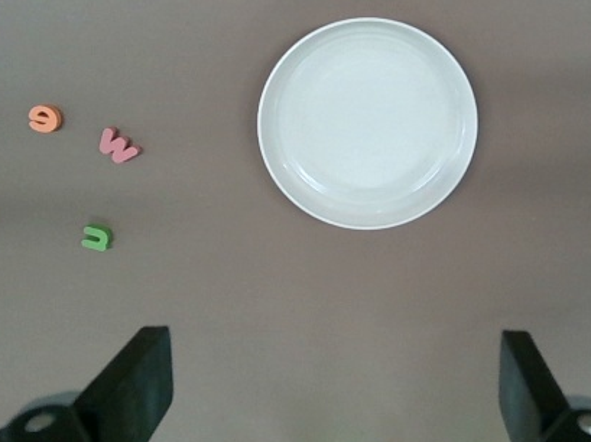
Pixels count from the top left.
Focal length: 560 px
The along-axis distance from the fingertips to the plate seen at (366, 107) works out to 36.4cm.
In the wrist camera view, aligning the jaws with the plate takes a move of 0.3cm right and 4.8cm up.
